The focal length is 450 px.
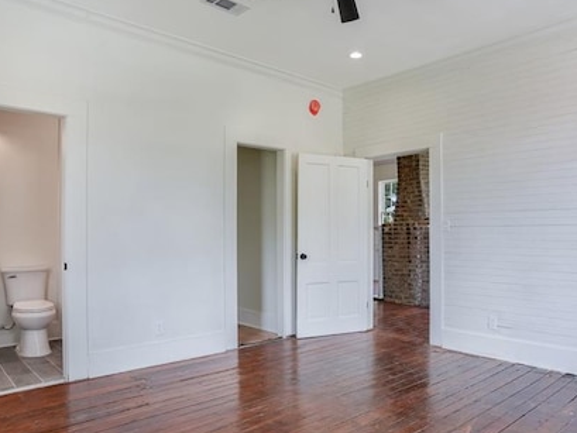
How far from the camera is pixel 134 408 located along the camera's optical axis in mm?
3155

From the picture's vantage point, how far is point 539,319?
153 inches

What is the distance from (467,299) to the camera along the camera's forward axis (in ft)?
14.5

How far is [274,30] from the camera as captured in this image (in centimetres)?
415

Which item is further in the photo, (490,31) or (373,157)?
(373,157)

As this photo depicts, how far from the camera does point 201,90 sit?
4581mm

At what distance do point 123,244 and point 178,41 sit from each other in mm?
1943

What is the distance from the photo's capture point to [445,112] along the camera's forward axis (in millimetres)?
4672

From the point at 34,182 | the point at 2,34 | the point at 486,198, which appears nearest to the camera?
the point at 2,34

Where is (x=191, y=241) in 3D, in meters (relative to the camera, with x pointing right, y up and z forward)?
(-0.92, -0.25, 4.44)

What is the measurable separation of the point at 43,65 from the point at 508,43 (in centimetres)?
401

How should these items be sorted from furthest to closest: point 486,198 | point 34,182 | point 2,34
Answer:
point 34,182 → point 486,198 → point 2,34

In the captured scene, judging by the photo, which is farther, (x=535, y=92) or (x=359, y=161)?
(x=359, y=161)

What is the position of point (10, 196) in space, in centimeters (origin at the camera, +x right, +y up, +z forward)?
(-291, 20, 504)

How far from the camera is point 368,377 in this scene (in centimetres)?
368

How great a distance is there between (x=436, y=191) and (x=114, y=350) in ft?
11.3

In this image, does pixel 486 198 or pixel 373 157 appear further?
pixel 373 157

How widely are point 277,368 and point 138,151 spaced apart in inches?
89.8

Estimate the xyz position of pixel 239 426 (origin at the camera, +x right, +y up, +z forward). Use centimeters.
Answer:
(-30, -131, 279)

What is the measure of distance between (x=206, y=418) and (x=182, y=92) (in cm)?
295

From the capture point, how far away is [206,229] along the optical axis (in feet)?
14.9

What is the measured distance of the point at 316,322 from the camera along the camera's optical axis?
516 centimetres

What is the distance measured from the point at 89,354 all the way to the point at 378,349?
2692 mm
